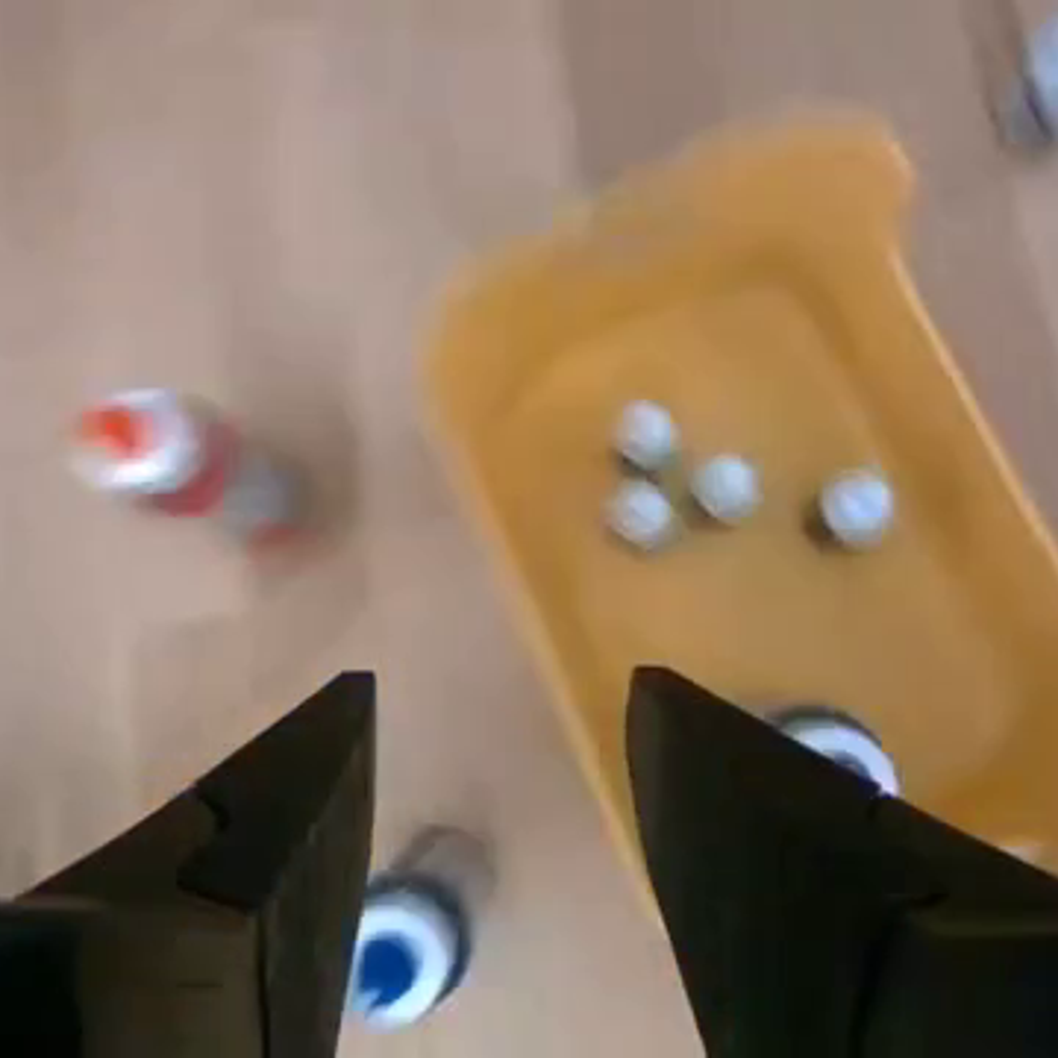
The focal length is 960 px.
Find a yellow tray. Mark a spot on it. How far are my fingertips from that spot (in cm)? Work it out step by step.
Where the fingertips would meet: at (509, 705), depth ~ 11.0 cm
Yellow tray: at (709, 298), depth ~ 32.9 cm
Ahead = object depth - fingertip depth = 32.9 - 11.0 = 21.9 cm
Right of the fingertips ~ 9.0 cm
Down from the fingertips ~ -10.2 cm
Distance = sqrt(ahead**2 + right**2 + down**2) = sqrt(21.9**2 + 9.0**2 + (-10.2)**2) = 25.8 cm
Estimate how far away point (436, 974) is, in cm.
22.8
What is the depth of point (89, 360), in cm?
37.1
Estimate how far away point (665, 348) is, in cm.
33.0
